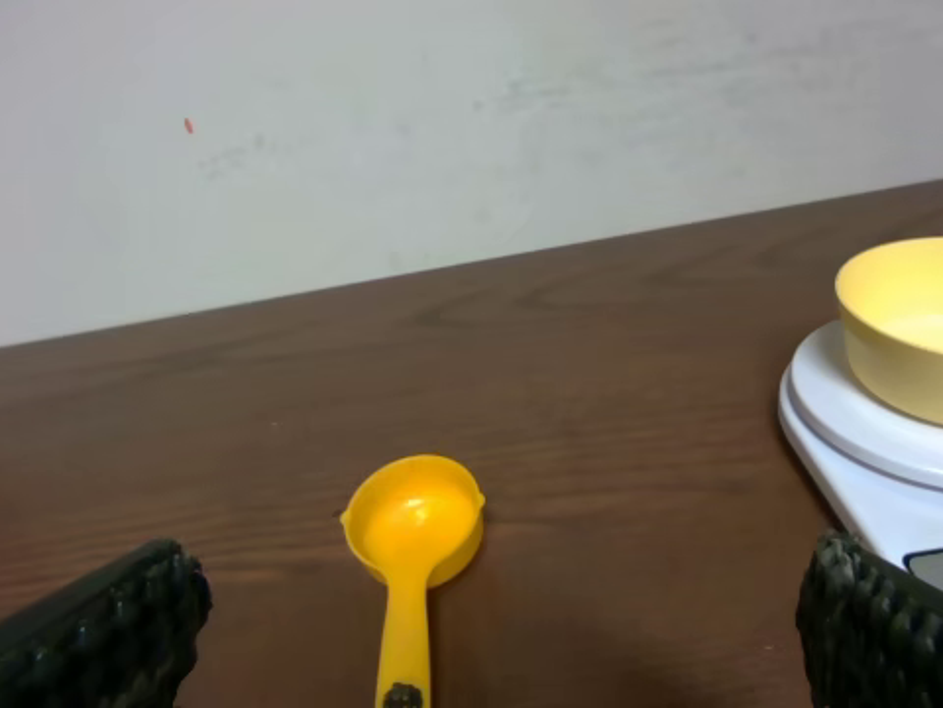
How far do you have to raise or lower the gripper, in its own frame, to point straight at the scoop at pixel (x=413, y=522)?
The gripper should go 14.2 cm down.
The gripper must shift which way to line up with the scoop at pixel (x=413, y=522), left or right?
Left for the scoop at pixel (x=413, y=522).
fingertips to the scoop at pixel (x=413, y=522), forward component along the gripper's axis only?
17.6 cm forward.
